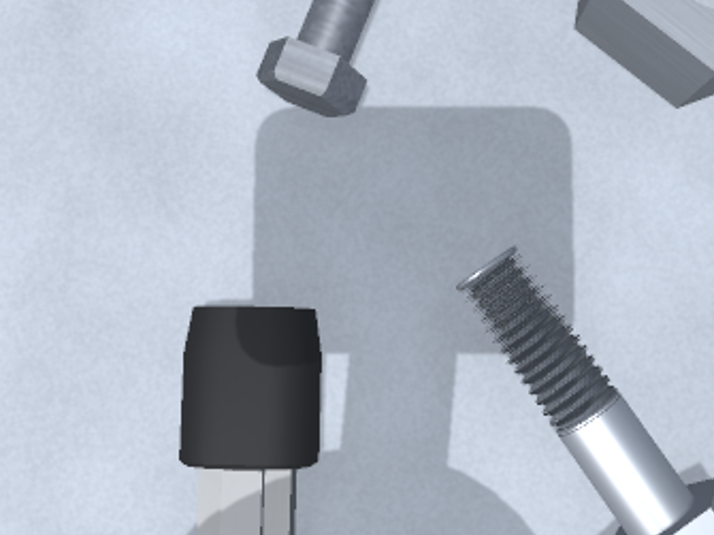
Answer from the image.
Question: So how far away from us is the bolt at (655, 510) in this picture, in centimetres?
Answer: 11.1 cm.

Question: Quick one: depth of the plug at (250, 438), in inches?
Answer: 4.5 in.

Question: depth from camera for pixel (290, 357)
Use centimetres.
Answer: 11.6 cm.

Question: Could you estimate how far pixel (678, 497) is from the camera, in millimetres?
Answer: 112 mm.

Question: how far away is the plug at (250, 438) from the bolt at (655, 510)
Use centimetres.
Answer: 5.1 cm.

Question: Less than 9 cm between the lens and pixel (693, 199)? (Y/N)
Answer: N.

